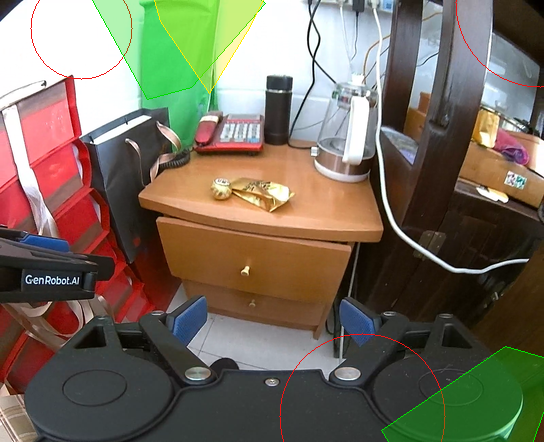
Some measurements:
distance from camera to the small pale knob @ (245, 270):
0.47 m
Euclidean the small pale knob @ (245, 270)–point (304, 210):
0.15 m
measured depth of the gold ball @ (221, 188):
0.42 m
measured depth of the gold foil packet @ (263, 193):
0.42 m
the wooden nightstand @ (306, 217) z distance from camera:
0.42 m
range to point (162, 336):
0.07 m
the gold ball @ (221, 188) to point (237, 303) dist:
0.34 m
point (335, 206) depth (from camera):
0.45 m
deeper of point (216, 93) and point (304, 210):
Point (216, 93)
